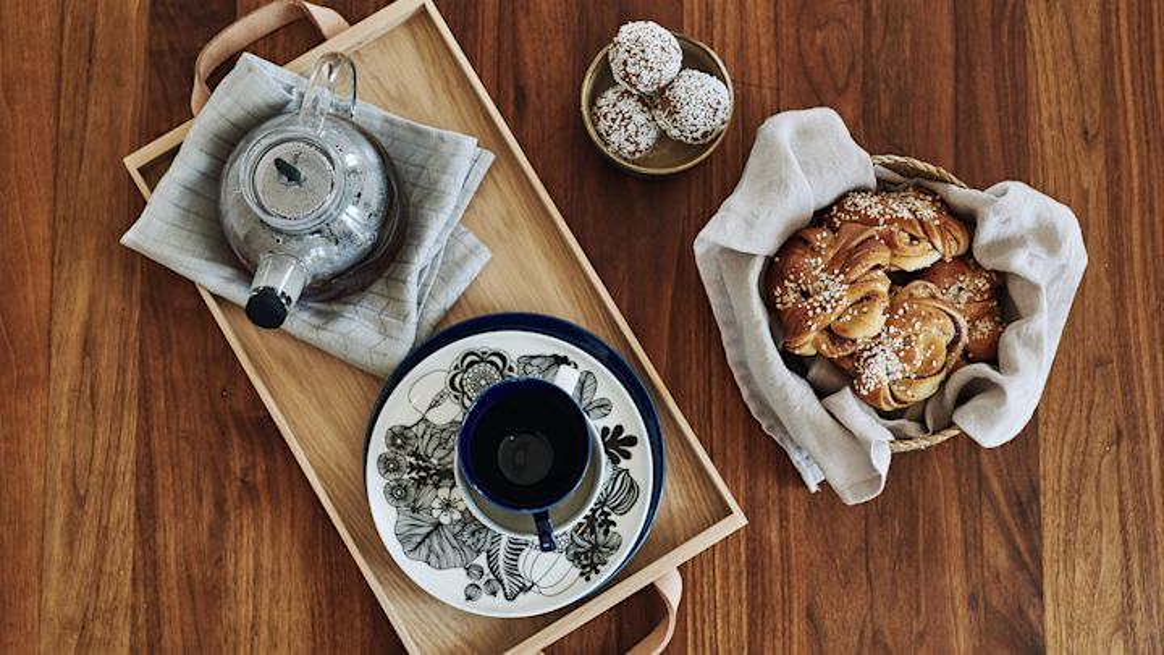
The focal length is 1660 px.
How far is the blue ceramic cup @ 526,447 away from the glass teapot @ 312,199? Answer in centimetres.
It's about 21 centimetres.

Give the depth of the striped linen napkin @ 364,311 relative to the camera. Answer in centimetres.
Around 115 centimetres.

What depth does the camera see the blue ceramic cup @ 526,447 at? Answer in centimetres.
It's about 110 centimetres away.

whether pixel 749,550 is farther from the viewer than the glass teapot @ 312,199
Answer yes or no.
yes

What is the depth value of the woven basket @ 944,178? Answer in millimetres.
It's about 1175 millimetres away.

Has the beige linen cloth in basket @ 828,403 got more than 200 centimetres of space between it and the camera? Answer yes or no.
no

